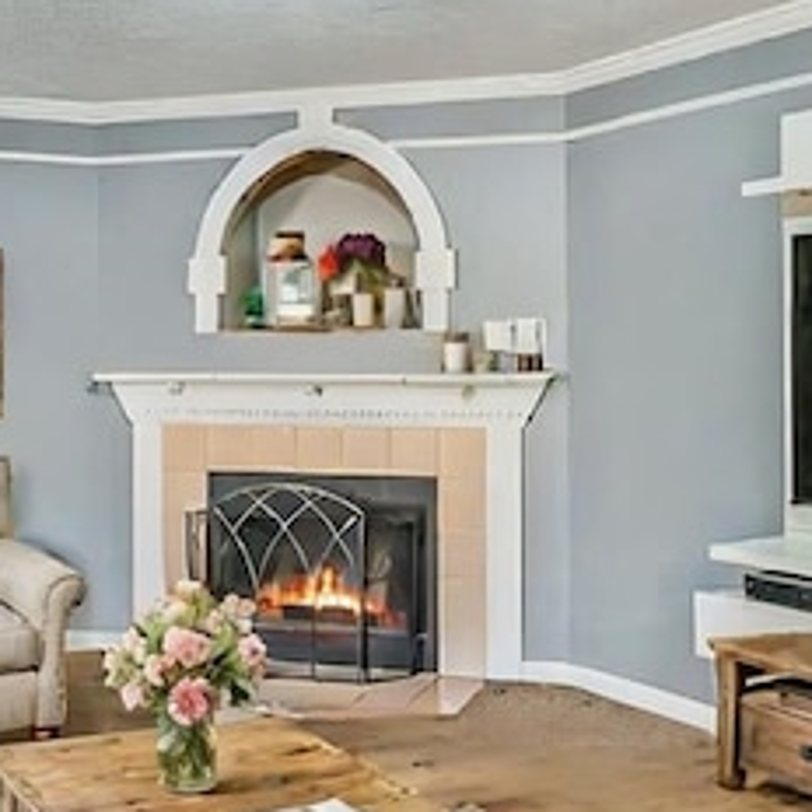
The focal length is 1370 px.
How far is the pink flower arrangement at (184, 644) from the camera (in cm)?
272.3
